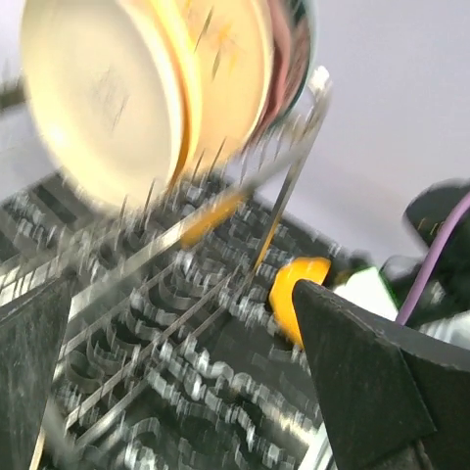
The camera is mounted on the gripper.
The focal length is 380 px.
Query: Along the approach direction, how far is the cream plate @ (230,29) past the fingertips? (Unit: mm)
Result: around 253 millimetres
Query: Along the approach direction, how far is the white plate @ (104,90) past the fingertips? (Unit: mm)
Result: around 230 millimetres
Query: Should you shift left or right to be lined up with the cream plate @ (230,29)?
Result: right
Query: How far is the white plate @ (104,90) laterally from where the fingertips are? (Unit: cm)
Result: left 7 centimetres
